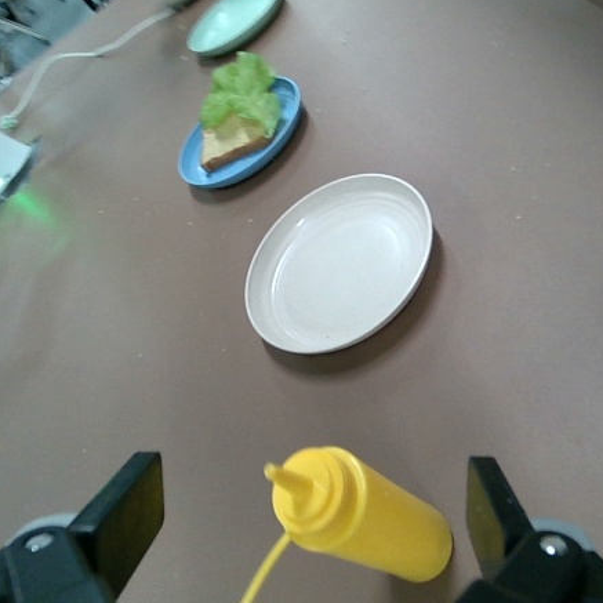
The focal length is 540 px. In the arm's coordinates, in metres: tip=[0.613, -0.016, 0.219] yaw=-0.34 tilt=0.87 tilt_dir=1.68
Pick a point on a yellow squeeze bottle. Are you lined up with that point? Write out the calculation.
Yellow squeeze bottle: pixel (338, 507)
Spot straight below the gripper: (503, 565)
Gap right in the image ≈ -0.035 m
Gap up in the image ≈ 0.008 m
Image right, in the arm's axes = (cos(yaw), sin(yaw)) = (cos(-0.34), sin(-0.34)) = (0.943, -0.333)
Image up, in the arm's axes = (-sin(yaw), cos(yaw)) = (0.333, 0.943)
Move = gap right × image right + gap up × image up = -0.035 × (0.943, -0.333) + 0.008 × (0.333, 0.943) = (-0.030, 0.019) m
Goal = tip + move = (0.613, -0.016) + (-0.030, 0.019) = (0.583, 0.003) m
Length of the move = √((-0.030)² + 0.019²) = 0.036 m
Lined up (within 0.02 m)? 0.036 ≥ 0.02, so no
